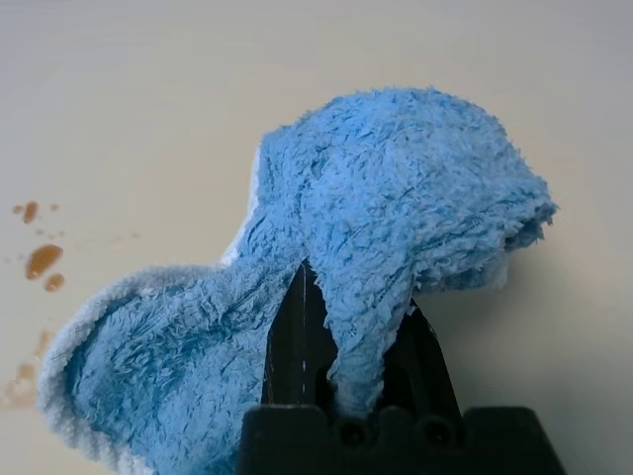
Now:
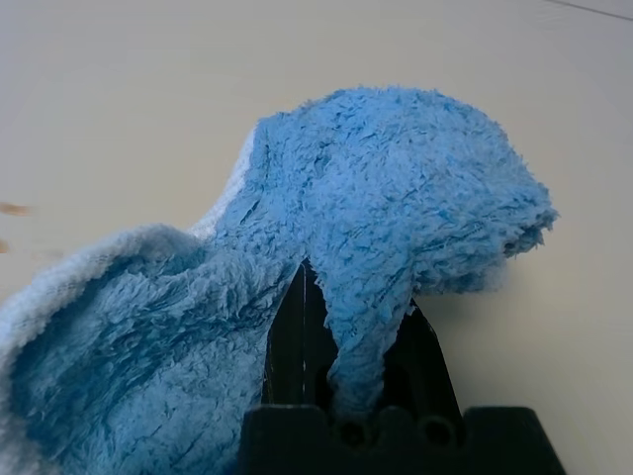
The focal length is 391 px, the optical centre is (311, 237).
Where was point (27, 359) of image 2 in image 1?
on the gripper
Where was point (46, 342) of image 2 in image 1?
on the gripper
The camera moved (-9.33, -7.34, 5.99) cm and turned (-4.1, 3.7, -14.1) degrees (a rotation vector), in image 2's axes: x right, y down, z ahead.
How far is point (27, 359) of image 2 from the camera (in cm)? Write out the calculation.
Match in image 1: it moves with the camera, so can't triangulate
Estimated depth ≈ 7.6 cm
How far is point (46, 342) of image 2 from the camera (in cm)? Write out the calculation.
Match in image 1: it moves with the camera, so can't triangulate
Estimated depth ≈ 7.8 cm
